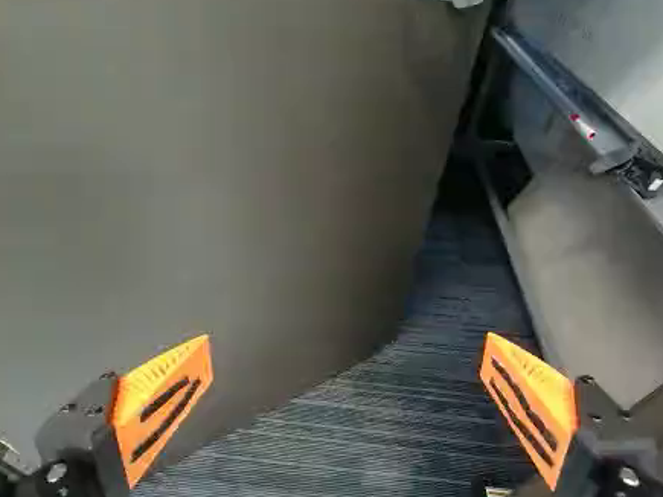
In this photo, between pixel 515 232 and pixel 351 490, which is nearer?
pixel 351 490

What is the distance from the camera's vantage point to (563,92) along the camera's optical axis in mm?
1142

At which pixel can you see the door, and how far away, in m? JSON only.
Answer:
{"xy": [142, 109], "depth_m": 0.434}

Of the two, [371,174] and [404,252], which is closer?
[371,174]

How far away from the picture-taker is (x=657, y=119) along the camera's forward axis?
0.81 meters

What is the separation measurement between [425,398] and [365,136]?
88.7 centimetres

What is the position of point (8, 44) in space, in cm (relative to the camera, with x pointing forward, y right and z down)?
(34.4, -30.2, -19.0)

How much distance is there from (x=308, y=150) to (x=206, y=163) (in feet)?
0.52

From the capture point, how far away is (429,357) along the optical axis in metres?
1.26

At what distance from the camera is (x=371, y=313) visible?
104.4 cm

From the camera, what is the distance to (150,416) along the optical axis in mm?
136

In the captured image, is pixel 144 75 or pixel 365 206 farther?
pixel 365 206

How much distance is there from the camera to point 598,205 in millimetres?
1166

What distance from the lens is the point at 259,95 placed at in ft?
1.62

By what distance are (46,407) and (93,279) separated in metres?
0.30

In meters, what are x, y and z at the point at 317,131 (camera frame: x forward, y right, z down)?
(0.573, -0.022, -0.181)

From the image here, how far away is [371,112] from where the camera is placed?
60.2cm

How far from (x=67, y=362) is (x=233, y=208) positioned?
38.0cm
